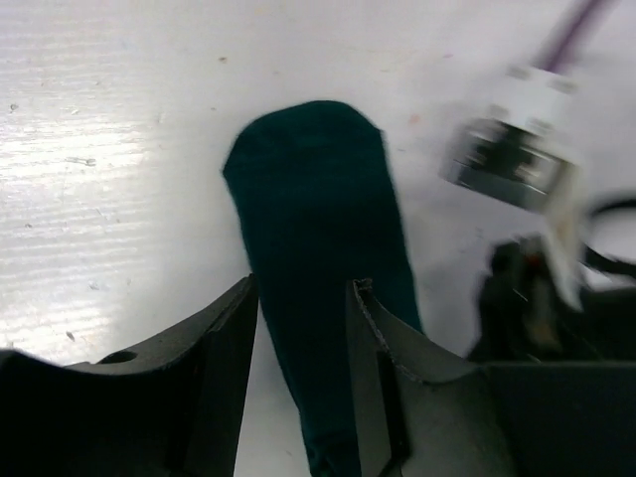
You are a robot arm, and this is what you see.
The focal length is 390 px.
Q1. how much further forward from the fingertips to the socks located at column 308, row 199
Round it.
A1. approx. 6 cm

